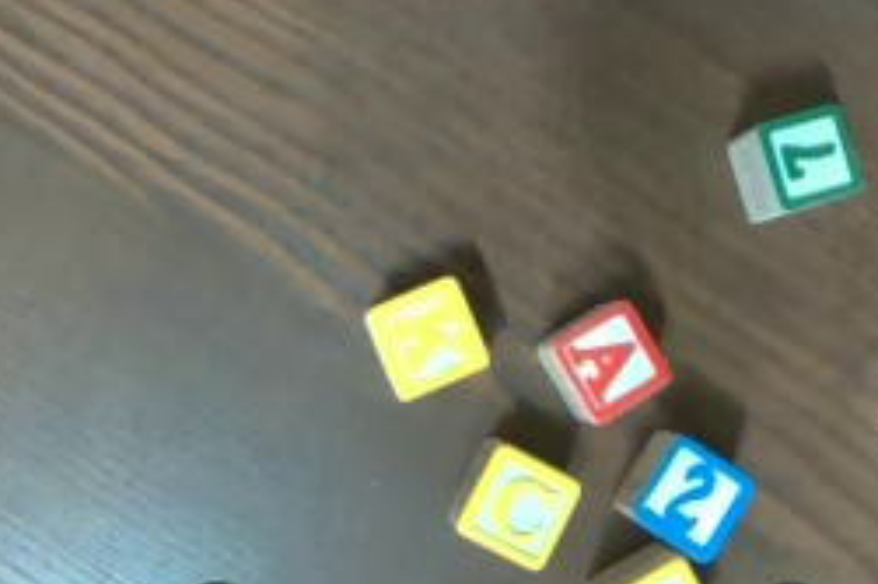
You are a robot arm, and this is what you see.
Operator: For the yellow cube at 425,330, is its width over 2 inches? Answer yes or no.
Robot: No
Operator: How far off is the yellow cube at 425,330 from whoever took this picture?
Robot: 348 millimetres
